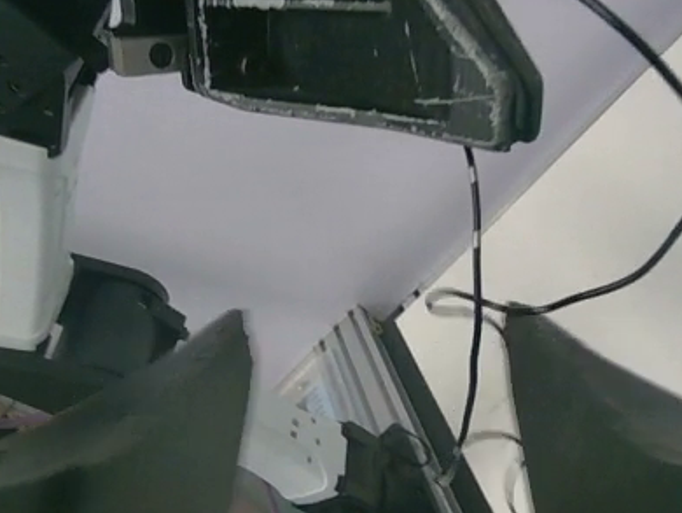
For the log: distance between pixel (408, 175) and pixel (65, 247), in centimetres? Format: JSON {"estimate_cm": 52.5}
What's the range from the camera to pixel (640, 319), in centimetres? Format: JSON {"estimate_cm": 61.0}
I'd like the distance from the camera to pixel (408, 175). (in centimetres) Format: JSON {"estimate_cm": 85.1}
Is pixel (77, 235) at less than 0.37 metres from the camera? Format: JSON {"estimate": false}
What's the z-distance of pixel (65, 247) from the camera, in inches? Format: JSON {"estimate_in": 15.5}
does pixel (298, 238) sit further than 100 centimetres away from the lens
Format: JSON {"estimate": false}
